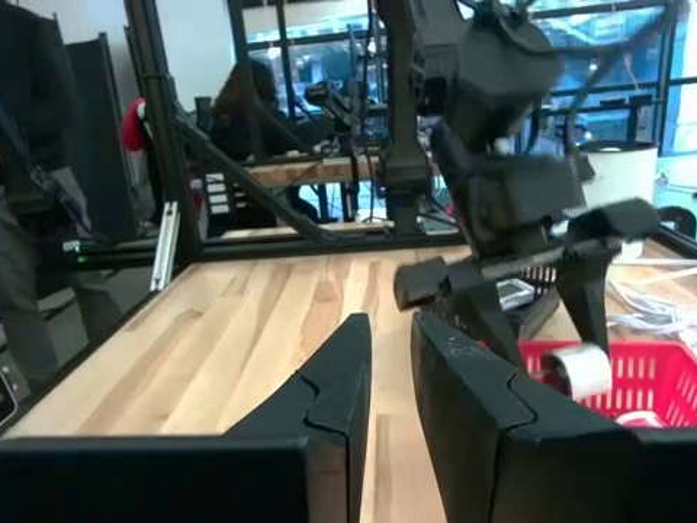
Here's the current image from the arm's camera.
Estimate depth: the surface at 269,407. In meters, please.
0.065 m
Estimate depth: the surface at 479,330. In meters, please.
0.311 m
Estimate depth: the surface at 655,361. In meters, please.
0.330 m
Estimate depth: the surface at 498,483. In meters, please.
0.062 m
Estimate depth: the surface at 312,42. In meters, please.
4.014 m
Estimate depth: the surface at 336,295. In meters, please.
0.612 m
